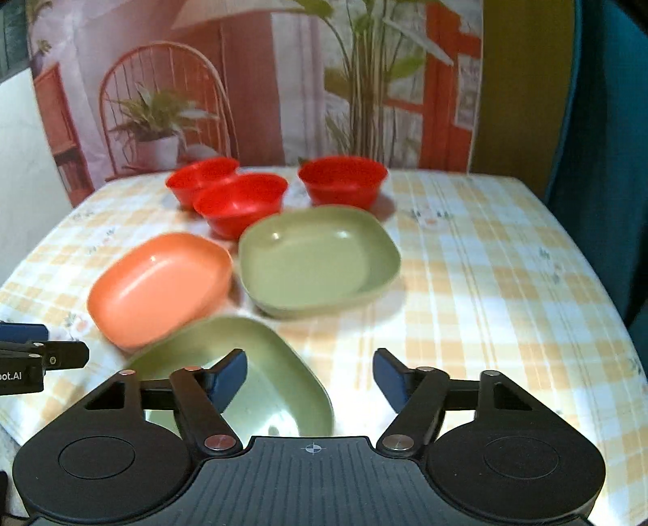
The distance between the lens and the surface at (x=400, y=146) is 0.549 m.
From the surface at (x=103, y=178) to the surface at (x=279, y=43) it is 0.685 m.
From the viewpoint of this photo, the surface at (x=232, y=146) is 0.640 m away.
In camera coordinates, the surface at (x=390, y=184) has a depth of 0.465 m.
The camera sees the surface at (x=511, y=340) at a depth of 0.229 m.
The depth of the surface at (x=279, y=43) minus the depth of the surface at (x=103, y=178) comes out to -0.305 m.
